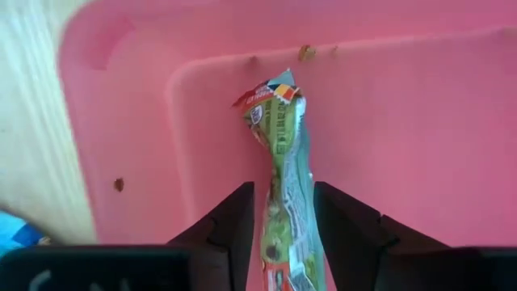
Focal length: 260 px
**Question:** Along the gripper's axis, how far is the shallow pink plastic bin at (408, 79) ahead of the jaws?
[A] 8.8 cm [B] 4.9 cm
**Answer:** B

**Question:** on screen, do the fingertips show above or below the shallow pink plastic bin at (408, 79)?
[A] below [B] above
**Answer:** A

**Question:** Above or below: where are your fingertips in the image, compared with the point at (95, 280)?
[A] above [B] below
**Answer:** A

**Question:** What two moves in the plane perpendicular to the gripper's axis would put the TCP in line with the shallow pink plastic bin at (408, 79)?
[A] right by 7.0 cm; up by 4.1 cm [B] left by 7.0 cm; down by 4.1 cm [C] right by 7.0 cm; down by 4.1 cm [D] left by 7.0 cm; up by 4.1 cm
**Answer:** A

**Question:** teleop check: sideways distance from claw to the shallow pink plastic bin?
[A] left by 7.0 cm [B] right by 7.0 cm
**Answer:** B

